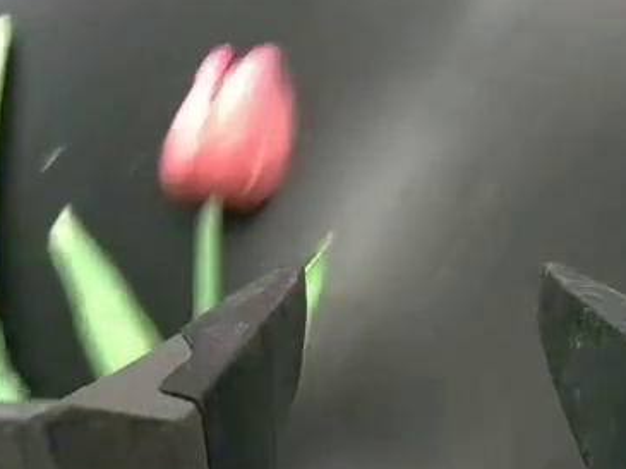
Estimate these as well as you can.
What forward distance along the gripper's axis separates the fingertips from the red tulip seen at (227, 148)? Around 54 mm forward.
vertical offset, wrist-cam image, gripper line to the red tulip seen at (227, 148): Shift 14 mm up to line up.
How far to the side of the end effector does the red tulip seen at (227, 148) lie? Approximately 52 mm to the left.
